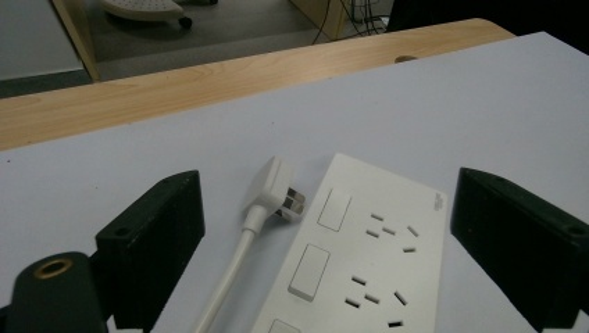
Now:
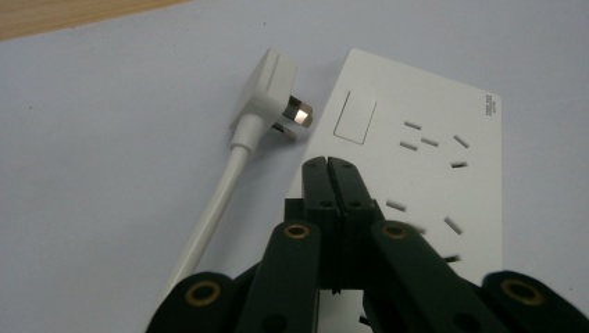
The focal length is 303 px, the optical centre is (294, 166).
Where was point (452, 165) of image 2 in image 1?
[404, 250]
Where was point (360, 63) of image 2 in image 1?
[342, 164]
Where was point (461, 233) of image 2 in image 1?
[406, 304]
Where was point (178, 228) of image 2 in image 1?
[199, 288]
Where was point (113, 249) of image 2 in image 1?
hidden
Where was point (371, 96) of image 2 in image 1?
[348, 192]
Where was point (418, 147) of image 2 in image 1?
[380, 235]
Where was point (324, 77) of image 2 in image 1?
[316, 168]
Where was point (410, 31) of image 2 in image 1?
[387, 131]
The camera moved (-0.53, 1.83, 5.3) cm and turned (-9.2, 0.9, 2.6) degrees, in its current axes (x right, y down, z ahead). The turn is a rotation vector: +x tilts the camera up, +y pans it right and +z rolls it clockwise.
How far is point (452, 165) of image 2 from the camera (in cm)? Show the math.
Match in image 1: (404, 250)
Lens distortion: small
Without the rotation = (404, 250) rotated by (9.2, -0.9, -2.6) degrees = (398, 194)
Disparity in x = 398 − 452 = -54 px
Pixels from centre = 398 − 294 = 104 px
Depth = (focal length × move right − pixels from centre × move ahead) / disparity = (303 × (-0.53) − 104 × 5.3) / (-54) = (-160.59 − 551.2) / (-54) = -711.79 / (-54) = 13.2 cm
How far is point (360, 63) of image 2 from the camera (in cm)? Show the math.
Match in image 1: (342, 164)
Lens distortion: small
Without the rotation = (342, 164) rotated by (9.2, -0.9, -2.6) degrees = (337, 113)
Disparity in y = 113 − 63 = 50 px
Pixels from centre = 113 − 166 = -53 px
Depth = (focal length × move down − pixels from centre × move ahead) / disparity = (303 × 1.83 − (-53) × 5.3) / 50 = (554.49 − (-280.9)) / 50 = 835.39 / 50 = 16.7 cm
